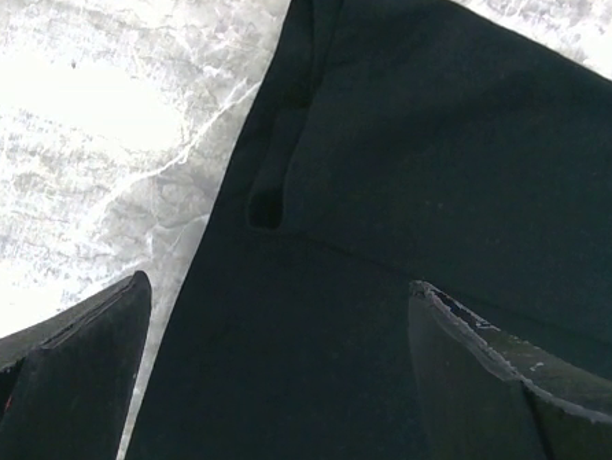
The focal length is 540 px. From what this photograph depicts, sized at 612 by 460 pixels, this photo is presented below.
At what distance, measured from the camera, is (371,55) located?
0.25 m

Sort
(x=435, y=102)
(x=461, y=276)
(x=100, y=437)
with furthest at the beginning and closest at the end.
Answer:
(x=461, y=276) → (x=435, y=102) → (x=100, y=437)

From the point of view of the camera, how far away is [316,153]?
0.26 m

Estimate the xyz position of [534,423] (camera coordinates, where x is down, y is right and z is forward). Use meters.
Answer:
(0.025, 0.030, 0.070)

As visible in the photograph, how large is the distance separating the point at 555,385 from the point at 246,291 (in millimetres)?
191

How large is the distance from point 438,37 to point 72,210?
0.19 metres

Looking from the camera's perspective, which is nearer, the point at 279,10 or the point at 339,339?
the point at 279,10

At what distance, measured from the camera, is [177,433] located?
0.26 m

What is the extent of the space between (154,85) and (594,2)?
244mm

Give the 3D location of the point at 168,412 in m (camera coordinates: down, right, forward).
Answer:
(0.087, -0.066, 0.255)

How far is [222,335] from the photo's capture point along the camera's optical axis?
25.8 centimetres

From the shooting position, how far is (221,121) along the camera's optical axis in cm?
24.8

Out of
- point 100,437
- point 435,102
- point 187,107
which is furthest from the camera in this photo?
point 435,102

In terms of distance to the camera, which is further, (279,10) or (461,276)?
(461,276)

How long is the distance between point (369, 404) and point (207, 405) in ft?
0.28

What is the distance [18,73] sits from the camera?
0.731 ft

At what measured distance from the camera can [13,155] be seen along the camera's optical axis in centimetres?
22.6

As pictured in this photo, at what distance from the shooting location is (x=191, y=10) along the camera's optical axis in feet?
0.79

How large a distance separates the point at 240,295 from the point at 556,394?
0.20m

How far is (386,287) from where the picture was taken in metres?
0.28

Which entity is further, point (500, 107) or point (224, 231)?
point (500, 107)

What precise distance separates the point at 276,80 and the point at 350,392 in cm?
16.1

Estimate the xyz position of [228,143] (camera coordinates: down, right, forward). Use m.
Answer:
(-0.040, -0.036, 0.250)
